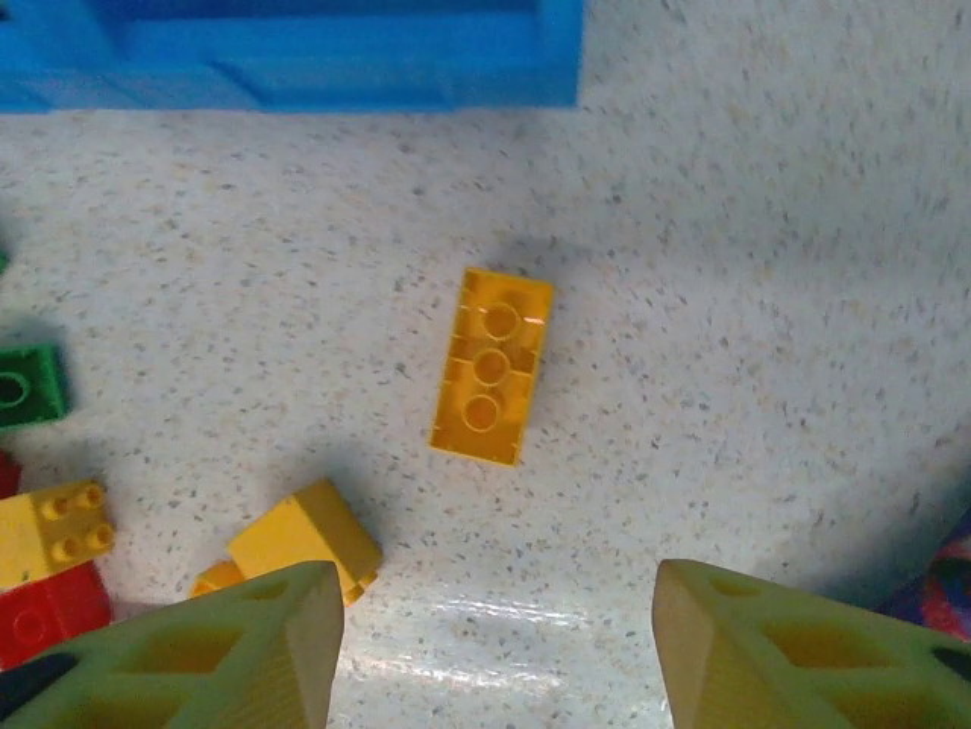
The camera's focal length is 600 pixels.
<question>What's the sideways direction that gets the gripper in line with the green brick @ [32, 380]?</question>
<answer>left</answer>
<question>Moving the gripper left: does that take it away from the yellow brick @ [55, 527]?</question>
<answer>Nope.</answer>
<question>Do the gripper's fingertips sit more than 8.2 centimeters away from the blue tray @ [72, 53], measured in a straight line?</question>
<answer>Yep.</answer>
<question>Judging by the photo, is the orange-yellow lego @ [504, 310] more to the left or more to the right than the blue tray @ [72, 53]?</question>
<answer>right</answer>
<question>On screen, relative to the yellow brick @ [55, 527], is the blue tray @ [72, 53] up or down?</question>
<answer>up</answer>
